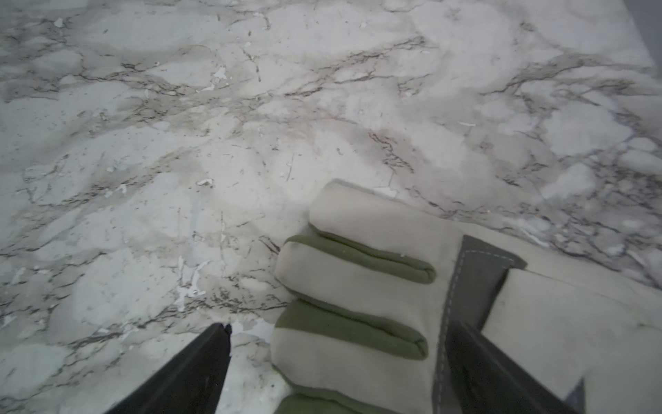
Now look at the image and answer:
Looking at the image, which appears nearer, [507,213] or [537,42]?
[507,213]

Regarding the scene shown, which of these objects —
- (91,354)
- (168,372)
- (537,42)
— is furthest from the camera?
(537,42)

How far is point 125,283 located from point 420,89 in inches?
9.32

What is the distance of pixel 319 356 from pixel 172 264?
0.106 metres

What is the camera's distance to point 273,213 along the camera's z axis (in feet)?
0.506

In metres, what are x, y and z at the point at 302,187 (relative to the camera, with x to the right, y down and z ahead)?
(-0.021, -0.011, 0.158)

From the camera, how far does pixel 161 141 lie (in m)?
0.173

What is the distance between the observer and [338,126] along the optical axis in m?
0.171

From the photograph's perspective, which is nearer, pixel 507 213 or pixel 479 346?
pixel 479 346

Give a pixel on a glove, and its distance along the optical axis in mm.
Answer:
(376,272), 131 mm

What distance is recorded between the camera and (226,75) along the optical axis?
0.188 m

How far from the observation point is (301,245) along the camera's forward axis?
5.24 inches

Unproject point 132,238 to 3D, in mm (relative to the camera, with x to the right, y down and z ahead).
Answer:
(-132, 20, 153)

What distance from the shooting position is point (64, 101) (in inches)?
7.38

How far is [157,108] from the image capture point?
0.597 feet

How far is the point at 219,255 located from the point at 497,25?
0.891ft

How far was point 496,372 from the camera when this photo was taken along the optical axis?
66 millimetres

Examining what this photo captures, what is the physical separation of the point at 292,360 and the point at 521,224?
0.515 feet
